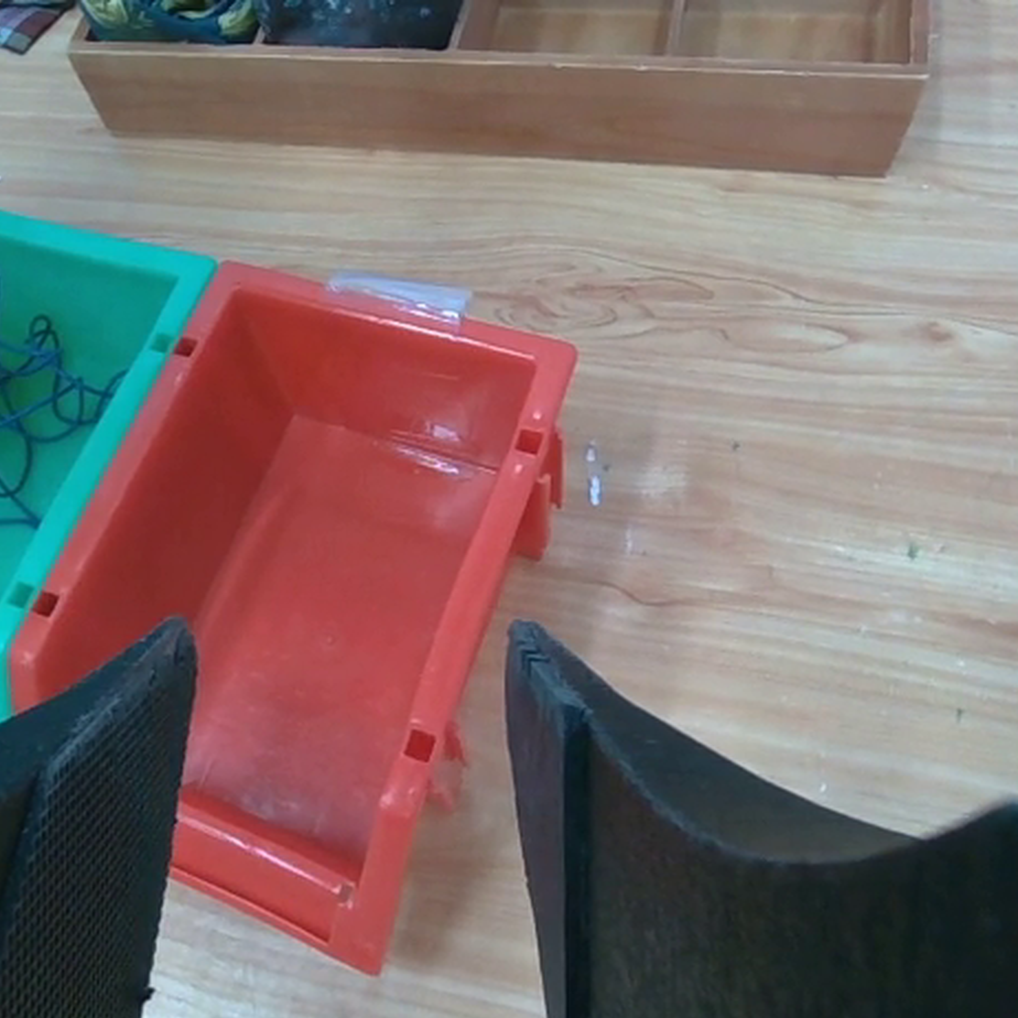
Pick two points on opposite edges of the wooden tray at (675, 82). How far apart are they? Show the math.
Physical span ~ 34.2 cm
Opposite edges: (87, 88), (922, 88)
Span in the image = 922 - 87 = 835 px
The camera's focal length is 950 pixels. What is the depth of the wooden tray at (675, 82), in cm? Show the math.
Depth = focal length * physical span / span in the image = 950 * 34.2 / 835 = 38.9 cm
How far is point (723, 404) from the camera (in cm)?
34.5
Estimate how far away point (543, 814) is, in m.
0.11
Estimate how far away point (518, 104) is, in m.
0.38
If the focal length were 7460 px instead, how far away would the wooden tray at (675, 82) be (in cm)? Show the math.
Depth = focal length * physical span / span in the image = 7460 * 34.2 / 835 = 305.5 cm
